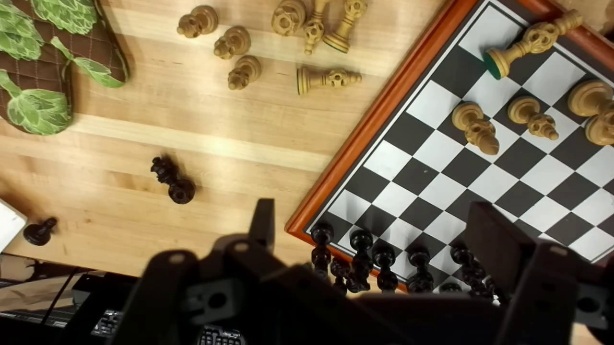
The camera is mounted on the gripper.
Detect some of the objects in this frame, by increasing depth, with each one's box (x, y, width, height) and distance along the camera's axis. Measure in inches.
light wooden chess piece: [483, 10, 100, 69]; 12.1 in
light wooden chess piece: [272, 0, 35, 36]; 12.9 in
light wooden chess piece: [568, 80, 46, 66]; 13.2 in
light wooden chess piece: [304, 0, 27, 55]; 13.4 in
light wooden chess piece: [177, 5, 42, 33]; 13.5 in
light wooden chess piece: [508, 96, 51, 44]; 13.6 in
light wooden chess piece: [323, 0, 44, 53]; 13.6 in
light wooden chess piece: [214, 26, 37, 33]; 13.7 in
light wooden chess piece: [452, 103, 47, 52]; 13.9 in
light wooden chess piece: [228, 56, 34, 34]; 14.3 in
light wooden chess piece: [297, 68, 65, 27]; 14.5 in
green brown oven mitt: [0, 0, 128, 135]; 14.7 in
chessboard: [286, 0, 328, 289]; 16.3 in
black chess piece: [406, 249, 28, 44]; 16.6 in
black chess piece: [151, 157, 44, 47]; 17.8 in
black chess piece: [350, 230, 24, 61]; 17.8 in
black chess piece: [311, 223, 23, 57]; 17.8 in
black chess piece: [373, 245, 26, 48]; 18.2 in
black chess piece: [331, 258, 20, 37]; 19.1 in
black chess piece: [23, 218, 34, 28]; 20.8 in

